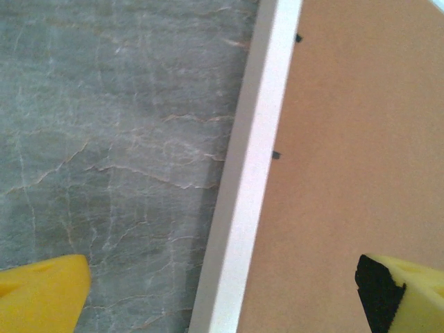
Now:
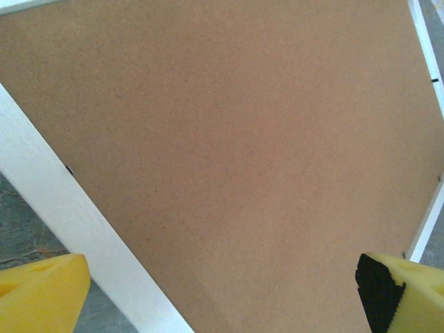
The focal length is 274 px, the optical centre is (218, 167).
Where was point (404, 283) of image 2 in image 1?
on the gripper
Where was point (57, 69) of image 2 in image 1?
[68, 194]
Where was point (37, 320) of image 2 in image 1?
on the gripper
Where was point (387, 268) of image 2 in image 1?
on the gripper
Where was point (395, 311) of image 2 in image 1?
on the gripper
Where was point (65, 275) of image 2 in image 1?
on the gripper
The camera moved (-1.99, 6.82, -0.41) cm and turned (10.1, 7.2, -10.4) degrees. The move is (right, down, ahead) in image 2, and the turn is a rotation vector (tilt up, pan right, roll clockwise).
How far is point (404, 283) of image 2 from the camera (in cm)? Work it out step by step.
In image 1: it moves with the camera, so can't triangulate
Estimated depth ≈ 7.0 cm
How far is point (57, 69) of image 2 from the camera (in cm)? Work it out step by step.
In image 1: (68, 194)
Lens distortion: small
With the camera's turn undone = (68, 194) rotated by (-10.1, -7.2, 10.4) degrees = (8, 214)
Shift in y = 214 - 69 = 145 px
Pixels from centre = 214 - 167 = 47 px
Depth = (focal length * move down - pixels from centre * move ahead) / shift = (274 * 6.82 - 47 * (-0.41)) / 145 = (1868.68 - (-19.27)) / 145 = 1887.95 / 145 = 13.0 cm
